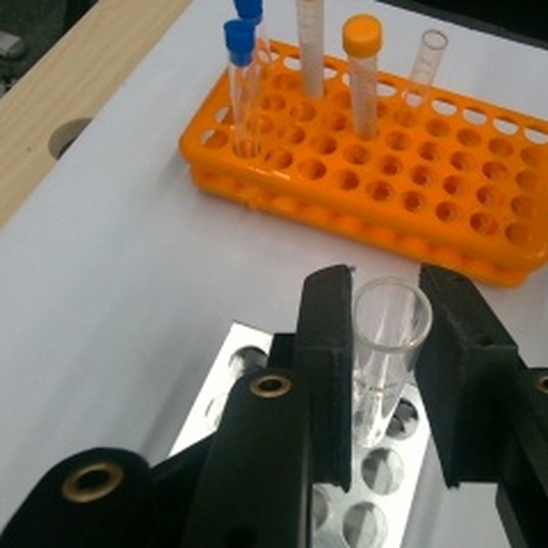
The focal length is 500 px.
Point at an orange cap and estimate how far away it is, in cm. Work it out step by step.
Location: (364, 28)
Opposite edges: (343, 35), (380, 35)
Span in pixels = 380 − 343 = 37 px
True span ≈ 1.9 cm
Depth = focal length × true span ÷ span in pixels = 500 × 1.9 ÷ 37 = 25.7 cm
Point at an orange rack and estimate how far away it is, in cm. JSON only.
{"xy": [439, 190], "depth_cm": 31.4}
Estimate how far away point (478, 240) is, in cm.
29.7
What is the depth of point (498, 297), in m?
0.335
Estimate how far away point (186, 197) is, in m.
0.354
